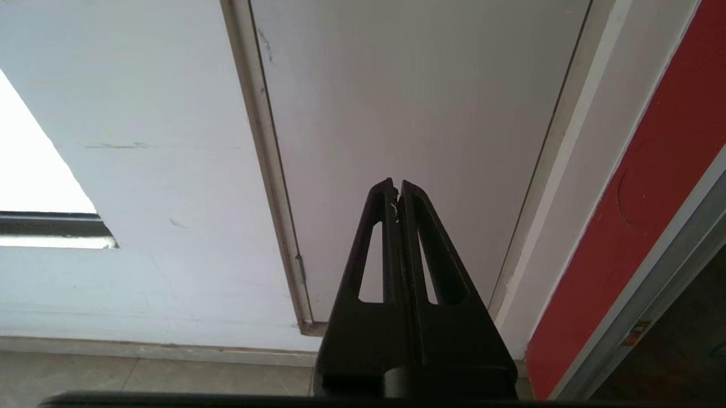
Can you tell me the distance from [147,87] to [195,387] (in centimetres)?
93.2

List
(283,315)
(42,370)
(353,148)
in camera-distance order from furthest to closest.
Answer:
(42,370), (283,315), (353,148)

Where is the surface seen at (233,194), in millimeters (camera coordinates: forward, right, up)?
(760, -265, 29)

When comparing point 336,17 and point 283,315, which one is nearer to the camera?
point 336,17

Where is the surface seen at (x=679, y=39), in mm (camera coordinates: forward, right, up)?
(508, 444, 234)

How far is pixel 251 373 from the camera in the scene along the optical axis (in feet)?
3.887

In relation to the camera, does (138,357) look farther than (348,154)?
Yes

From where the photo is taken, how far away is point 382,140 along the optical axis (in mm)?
684

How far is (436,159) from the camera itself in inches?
27.63

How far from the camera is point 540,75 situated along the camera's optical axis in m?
0.587

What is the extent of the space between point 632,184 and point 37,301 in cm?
152.0

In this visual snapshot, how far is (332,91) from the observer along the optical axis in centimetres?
63.3

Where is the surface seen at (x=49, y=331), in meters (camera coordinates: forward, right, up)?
(1.200, -1.020, -0.406)

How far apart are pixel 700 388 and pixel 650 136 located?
61.0 cm

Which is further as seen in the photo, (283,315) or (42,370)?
(42,370)

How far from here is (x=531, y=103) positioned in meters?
0.618

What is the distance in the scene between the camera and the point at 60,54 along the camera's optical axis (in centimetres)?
60.0

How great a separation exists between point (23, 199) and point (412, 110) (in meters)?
0.979

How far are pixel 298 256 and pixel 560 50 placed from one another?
2.242ft

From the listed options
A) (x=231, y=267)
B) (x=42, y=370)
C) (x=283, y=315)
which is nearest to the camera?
(x=231, y=267)

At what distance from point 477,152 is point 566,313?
42.1 cm

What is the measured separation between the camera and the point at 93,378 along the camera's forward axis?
1.188 metres

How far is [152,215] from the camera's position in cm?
81.6
